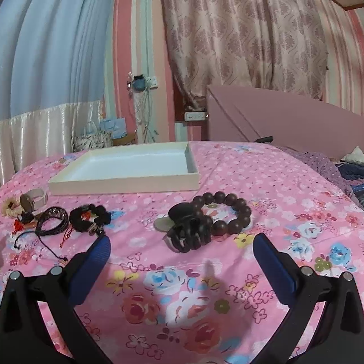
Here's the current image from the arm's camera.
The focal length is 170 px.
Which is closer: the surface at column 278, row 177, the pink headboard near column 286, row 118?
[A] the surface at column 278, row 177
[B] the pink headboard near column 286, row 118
A
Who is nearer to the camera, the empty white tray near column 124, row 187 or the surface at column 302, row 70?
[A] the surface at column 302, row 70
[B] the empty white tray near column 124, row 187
B
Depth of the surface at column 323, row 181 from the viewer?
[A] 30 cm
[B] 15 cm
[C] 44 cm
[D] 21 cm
A
